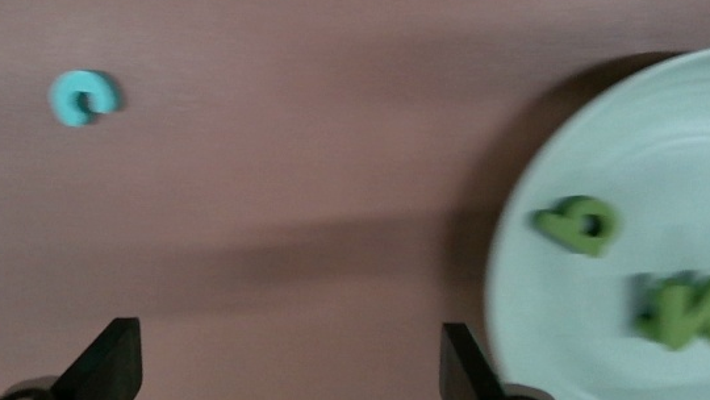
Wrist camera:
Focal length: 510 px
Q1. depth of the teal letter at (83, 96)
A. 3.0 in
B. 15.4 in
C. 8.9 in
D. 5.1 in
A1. C. 8.9 in

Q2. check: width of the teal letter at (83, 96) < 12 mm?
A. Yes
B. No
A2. B. No

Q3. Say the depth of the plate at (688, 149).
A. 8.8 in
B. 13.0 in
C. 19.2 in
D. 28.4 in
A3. A. 8.8 in

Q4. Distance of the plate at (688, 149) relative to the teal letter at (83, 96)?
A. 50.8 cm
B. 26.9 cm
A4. B. 26.9 cm

